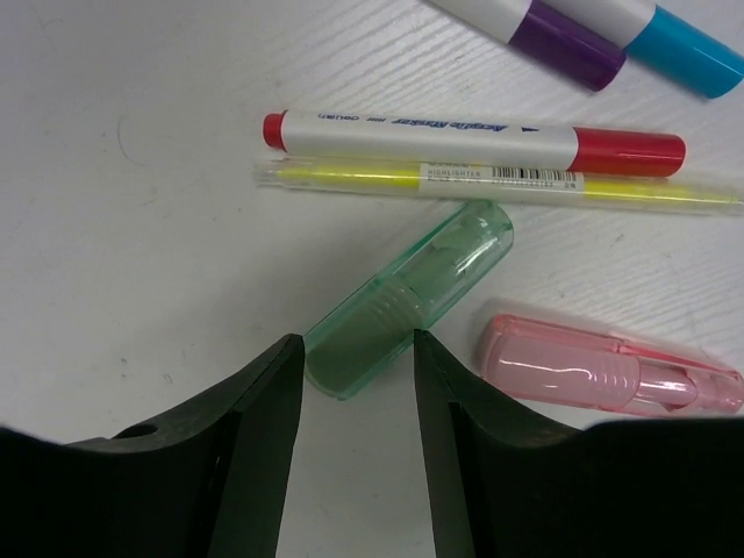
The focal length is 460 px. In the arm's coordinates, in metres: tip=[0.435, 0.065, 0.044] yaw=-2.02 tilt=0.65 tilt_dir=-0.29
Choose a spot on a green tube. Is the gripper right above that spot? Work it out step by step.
Green tube: at (363, 336)
Spot straight below the gripper: (359, 337)
Offset right in the image ≈ 0.001 m
Offset up in the image ≈ 0.000 m
Image right, in the arm's axes = (cos(yaw), sin(yaw)) = (cos(-2.02), sin(-2.02)) = (-0.434, -0.901)
Image up, in the arm's axes = (-sin(yaw), cos(yaw)) = (0.901, -0.434)
Move = offset right × image right + offset up × image up = 0.001 × (-0.434, -0.901) + 0.000 × (0.901, -0.434) = (0.000, -0.001) m
New position = tip + move = (0.435, 0.065) + (0.000, -0.001) = (0.435, 0.064) m
Distance to move = √(0.000² + (-0.001)²) = 0.001 m
Lined up (within 0.02 m)? 0.001 < 0.02, so yes
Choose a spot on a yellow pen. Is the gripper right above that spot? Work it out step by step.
Yellow pen: at (443, 180)
Spot straight below the gripper: (359, 337)
Offset right in the image ≈ 0.027 m
Offset up in the image ≈ 0.051 m
Image right, in the arm's axes = (cos(yaw), sin(yaw)) = (cos(-2.02), sin(-2.02)) = (-0.434, -0.901)
Image up, in the arm's axes = (-sin(yaw), cos(yaw)) = (0.901, -0.434)
Move = offset right × image right + offset up × image up = 0.027 × (-0.434, -0.901) + 0.051 × (0.901, -0.434) = (0.034, -0.046) m
New position = tip + move = (0.435, 0.065) + (0.034, -0.046) = (0.469, 0.019) m
Distance to move = √(0.034² + (-0.046)²) = 0.057 m
Lined up (within 0.02 m)? 0.057 ≥ 0.02, so no
